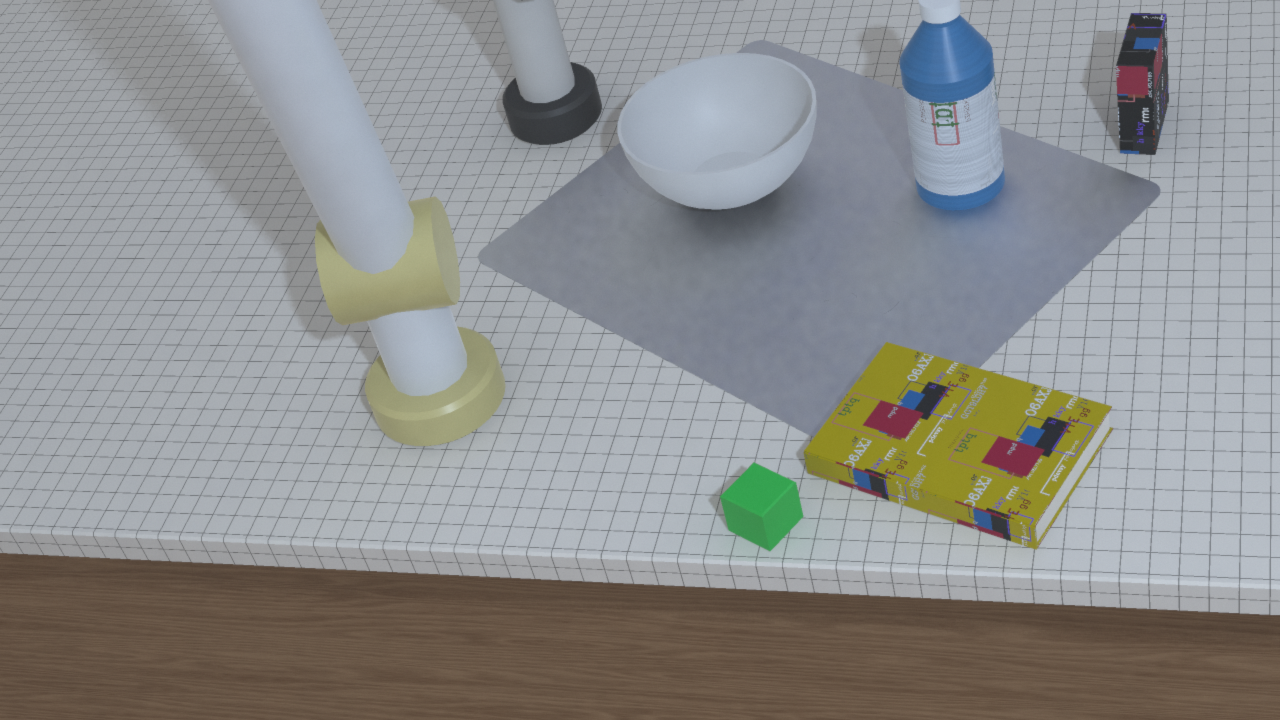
How far away does the bottle at x=952, y=110 sit from the point where this was shot? In metres, please. Approximately 1.47 m
Give me the depth of the book at x=960, y=443. In metres, please. Approximately 1.32 m
In this picture, how far from the camera is the point at x=1040, y=581? In metres, please. Approximately 1.26 m
Give an estimate of the distance between the bowl at x=720, y=128 and the cube at x=762, y=506. In metres, please. Approximately 0.46 m
Depth of the cube at x=762, y=506 from the viewer? In metres, please. Approximately 1.29 m
